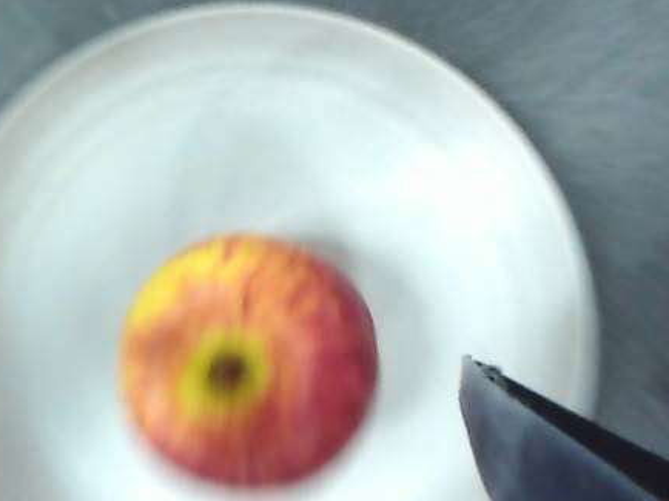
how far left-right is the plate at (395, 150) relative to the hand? right: 5.2 cm
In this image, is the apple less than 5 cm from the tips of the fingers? yes
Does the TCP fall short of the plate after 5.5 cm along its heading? yes
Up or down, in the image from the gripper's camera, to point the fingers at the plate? up
